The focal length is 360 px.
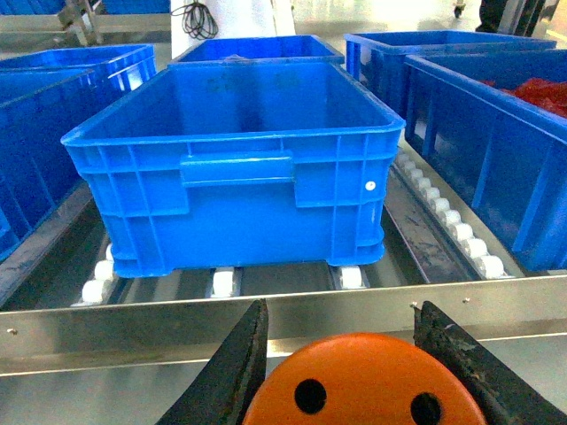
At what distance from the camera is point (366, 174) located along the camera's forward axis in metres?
0.352

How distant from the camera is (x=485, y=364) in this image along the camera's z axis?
0.226 feet

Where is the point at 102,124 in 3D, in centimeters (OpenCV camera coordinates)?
(-20.2, -10.3, 38.3)

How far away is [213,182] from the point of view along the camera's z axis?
32.7cm

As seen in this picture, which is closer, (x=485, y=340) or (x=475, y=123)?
(x=485, y=340)

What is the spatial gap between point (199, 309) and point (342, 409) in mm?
311

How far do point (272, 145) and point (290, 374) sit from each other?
276 mm

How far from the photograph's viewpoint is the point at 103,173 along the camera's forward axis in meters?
0.336

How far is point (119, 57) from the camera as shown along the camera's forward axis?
0.846 metres

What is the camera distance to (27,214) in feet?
1.609

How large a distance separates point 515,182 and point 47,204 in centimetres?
64.6

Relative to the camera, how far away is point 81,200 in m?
0.540

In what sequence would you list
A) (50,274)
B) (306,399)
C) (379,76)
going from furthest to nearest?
1. (379,76)
2. (50,274)
3. (306,399)

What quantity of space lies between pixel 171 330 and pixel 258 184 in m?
0.175

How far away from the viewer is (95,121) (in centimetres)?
37.3

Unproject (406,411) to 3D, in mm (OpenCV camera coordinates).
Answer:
(23, 38, 70)

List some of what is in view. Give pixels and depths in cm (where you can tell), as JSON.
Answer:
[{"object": "open crate", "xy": [235, 133]}, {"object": "orange cap", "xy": [365, 382], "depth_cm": 6.4}]

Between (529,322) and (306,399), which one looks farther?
(529,322)
